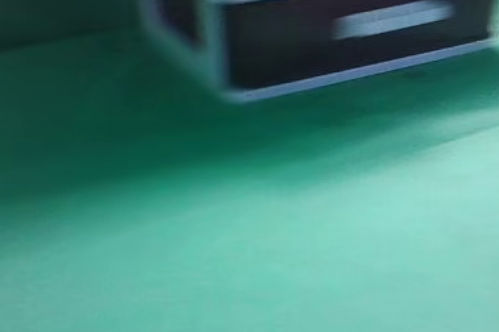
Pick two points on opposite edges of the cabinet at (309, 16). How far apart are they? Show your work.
Actual size ≈ 38.5 cm
Edge pixels: (140, 16), (491, 16)
Apparent size = 491 - 140 = 351 px
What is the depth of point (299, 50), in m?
0.60
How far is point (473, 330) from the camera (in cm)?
35.4
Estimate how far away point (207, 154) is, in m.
0.52
